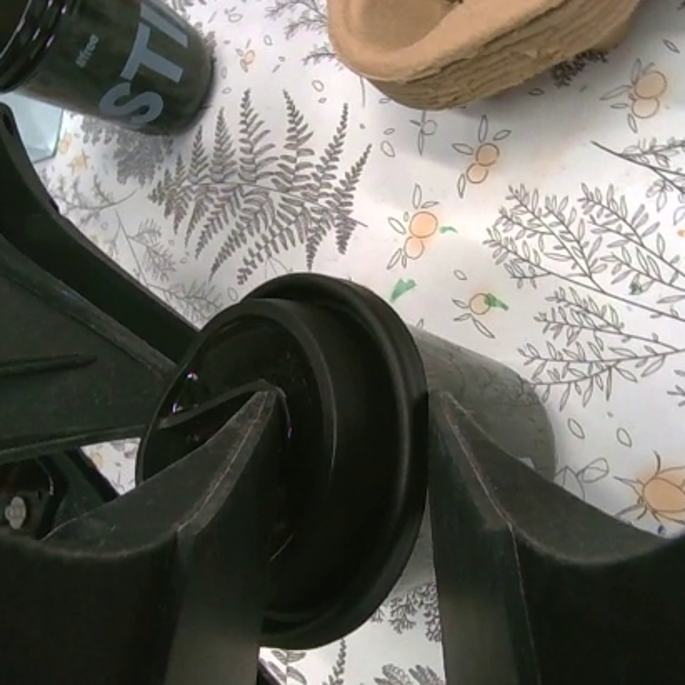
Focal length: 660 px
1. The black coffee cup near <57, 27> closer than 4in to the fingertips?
No.
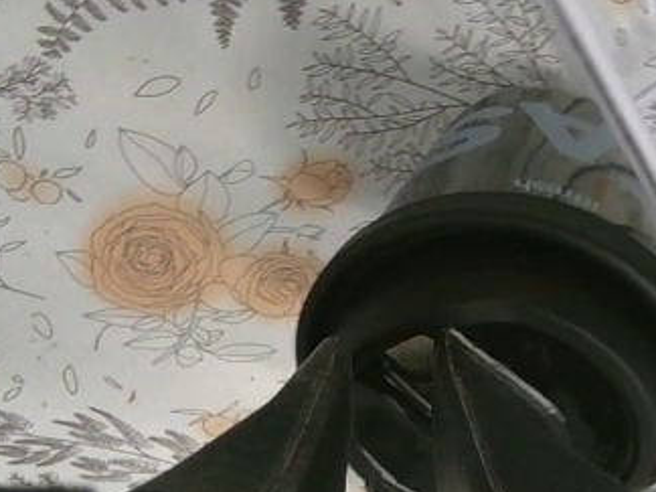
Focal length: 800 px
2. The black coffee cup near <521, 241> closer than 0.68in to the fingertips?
No.
